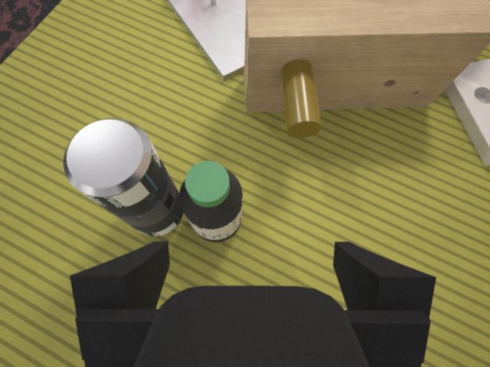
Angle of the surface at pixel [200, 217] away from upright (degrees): 29 deg
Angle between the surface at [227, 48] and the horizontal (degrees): 0 deg
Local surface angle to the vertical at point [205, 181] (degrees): 90 deg
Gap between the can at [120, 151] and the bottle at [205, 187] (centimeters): 0.7 cm
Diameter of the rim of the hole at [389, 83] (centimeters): 1.1 cm
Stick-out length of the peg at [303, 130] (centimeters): 6.2 cm
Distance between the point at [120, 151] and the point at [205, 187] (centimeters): 5.8 cm
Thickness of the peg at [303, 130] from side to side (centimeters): 2.9 cm
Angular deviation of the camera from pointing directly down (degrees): 20 deg
